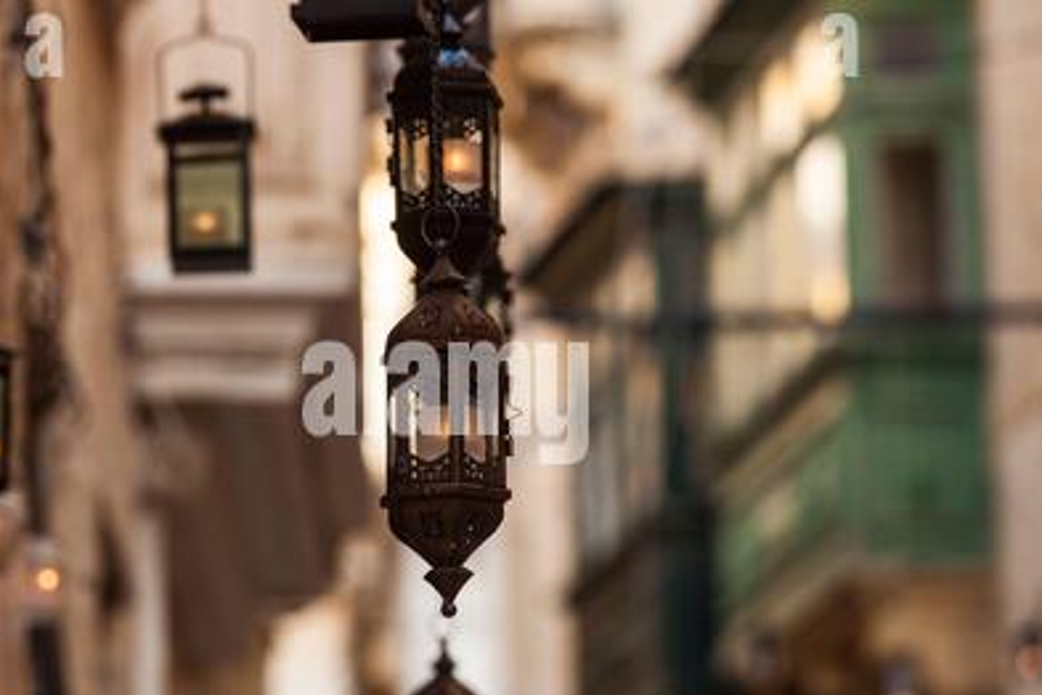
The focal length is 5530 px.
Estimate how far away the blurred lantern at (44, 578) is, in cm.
1839.1
